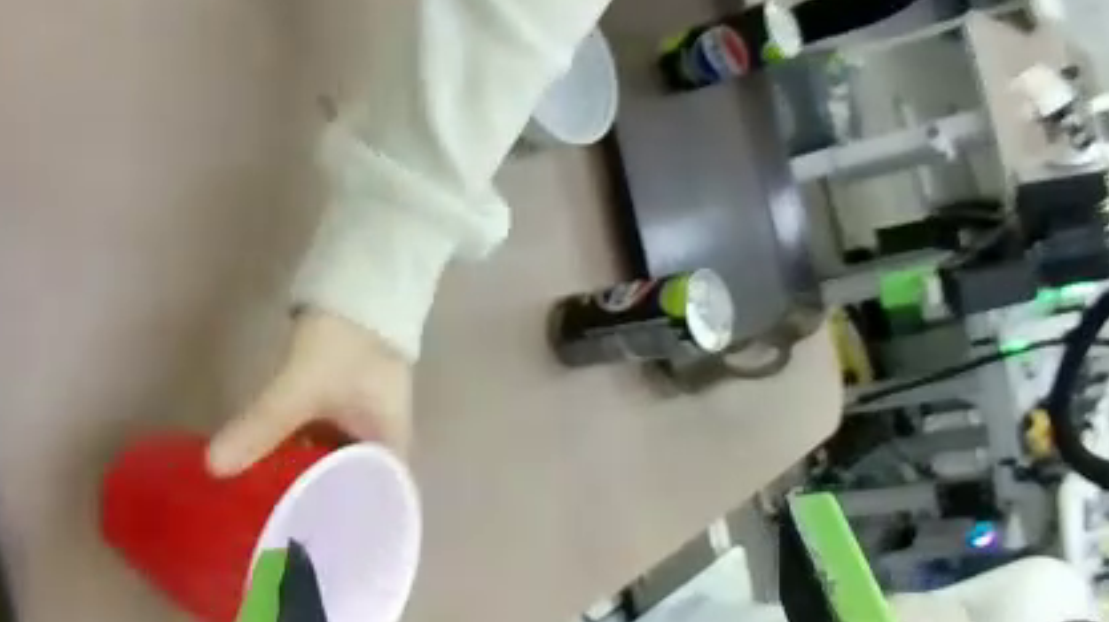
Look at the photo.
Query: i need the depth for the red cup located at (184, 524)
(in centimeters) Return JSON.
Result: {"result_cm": 37.2}
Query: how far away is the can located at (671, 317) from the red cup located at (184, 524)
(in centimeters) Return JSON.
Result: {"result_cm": 40.4}
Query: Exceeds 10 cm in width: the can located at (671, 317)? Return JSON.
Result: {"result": false}
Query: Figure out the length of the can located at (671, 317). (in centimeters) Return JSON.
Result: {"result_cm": 14.4}
